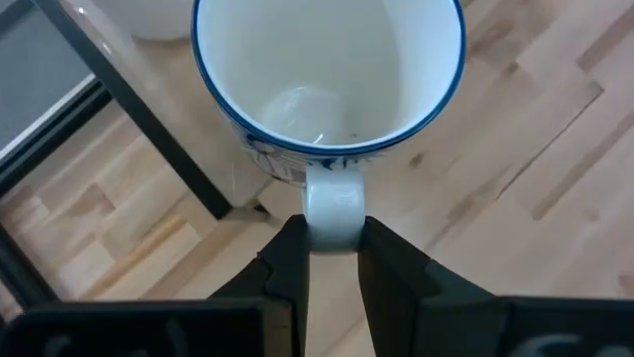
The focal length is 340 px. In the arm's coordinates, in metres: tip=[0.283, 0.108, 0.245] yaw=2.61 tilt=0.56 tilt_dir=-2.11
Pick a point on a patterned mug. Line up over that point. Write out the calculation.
Patterned mug: pixel (324, 62)
Spot straight below the gripper: (332, 230)
Error right in the image ~ 0.001 m
Error up in the image ~ 0.073 m
Image right, in the arm's axes = (cos(yaw), sin(yaw)) = (cos(2.61), sin(2.61)) = (-0.862, 0.507)
Image up, in the arm's axes = (-sin(yaw), cos(yaw)) = (-0.507, -0.862)
Move = error right * image right + error up * image up = 0.001 * (-0.862, 0.507) + 0.073 * (-0.507, -0.862) = (-0.038, -0.062) m
New position = tip + move = (0.283, 0.108) + (-0.038, -0.062) = (0.245, 0.046) m
Length of the move = sqrt((-0.038)**2 + (-0.062)**2) = 0.073 m
Already lined up (within 0.02 m)? 0.073 >= 0.02, so no
